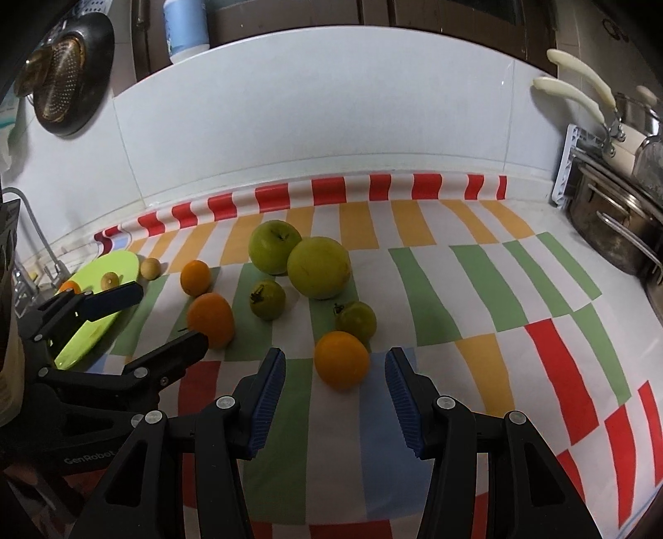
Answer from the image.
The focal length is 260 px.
Question: depth from camera for the spot at (361, 190)
Give it in cm. No need to be exact. Digits only.
Answer: 32

Question: Of the spot at (235, 277) and the spot at (151, 253), is the latter farther from the camera? Yes or no?
Answer: Yes.

Question: Tell me the distance from the viewpoint to the spot at (488, 185). Give it in cm. No need to be exact. Digits only.
Answer: 32

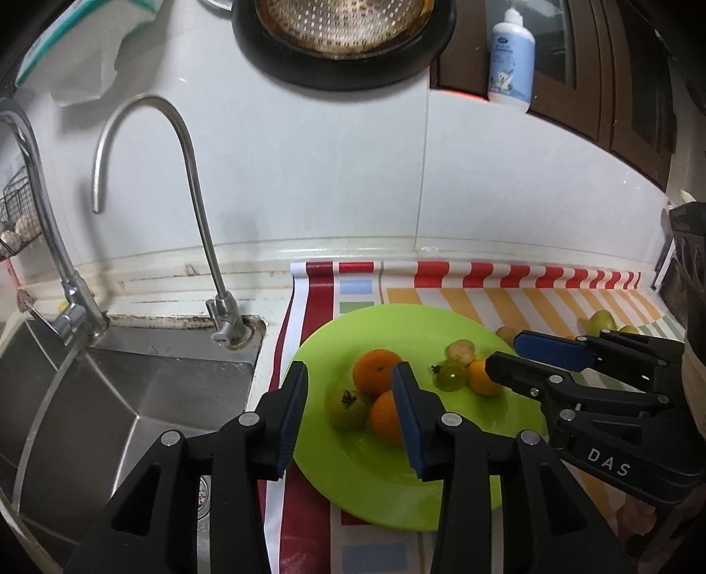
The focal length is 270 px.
Question: depth from camera for the spot at (269, 468)
Give it in cm. No need to be exact. Digits only.
Answer: 7

Question: Of the spot at (347, 447) and the spot at (331, 350), is the latter farther from the camera? Yes or no?
Answer: Yes.

Question: Tell me the distance from the viewpoint to the spot at (443, 77). Give it in cm. No need to be exact. Digits only.
Answer: 26

